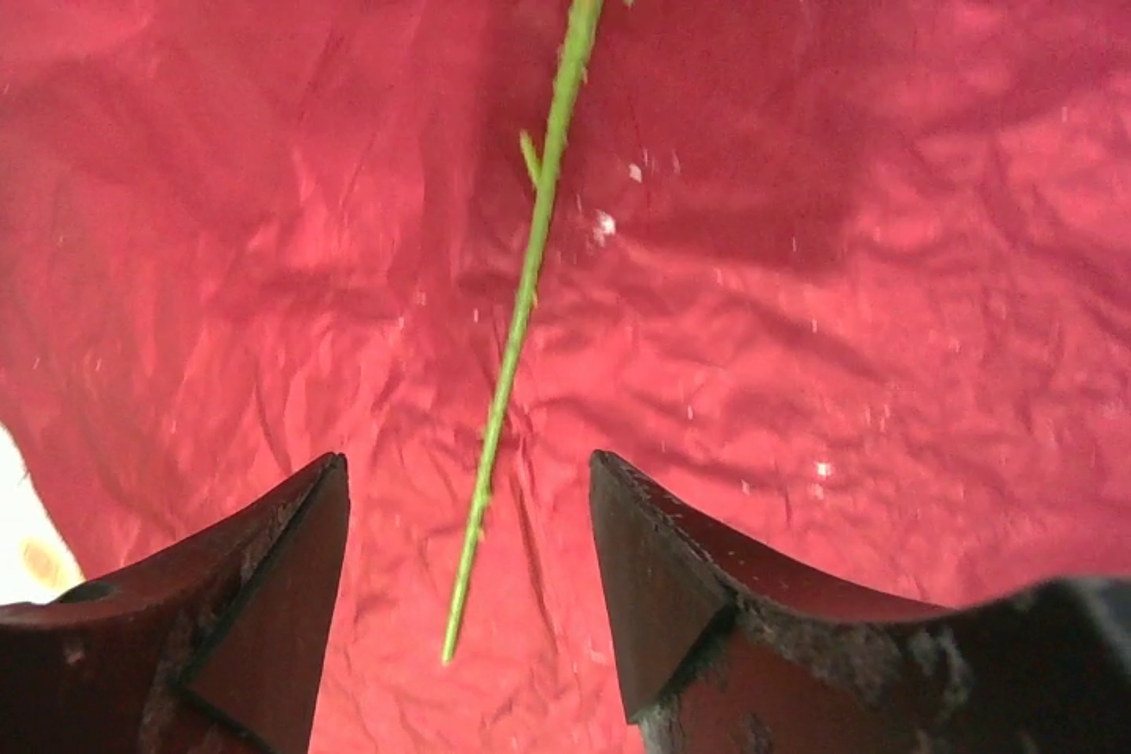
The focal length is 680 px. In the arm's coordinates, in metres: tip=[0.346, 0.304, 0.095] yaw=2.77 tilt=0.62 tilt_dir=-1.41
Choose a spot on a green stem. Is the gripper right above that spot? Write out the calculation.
Green stem: at (514, 346)
Spot straight below the gripper: (560, 354)
Error right in the picture ≈ -0.014 m
Error up in the picture ≈ 0.003 m
Picture right, in the arm's axes = (cos(yaw), sin(yaw)) = (cos(2.77), sin(2.77)) = (-0.932, 0.363)
Picture up, in the arm's axes = (-sin(yaw), cos(yaw)) = (-0.363, -0.932)
Move = error right · picture right + error up · picture up = -0.014 · (-0.932, 0.363) + 0.003 · (-0.363, -0.932) = (0.012, -0.008) m
Goal = tip + move = (0.346, 0.304) + (0.012, -0.008) = (0.358, 0.296) m
Distance to move = √(0.012² + (-0.008)²) = 0.014 m
Lined up (within 0.02 m)? 0.014 < 0.02, so yes
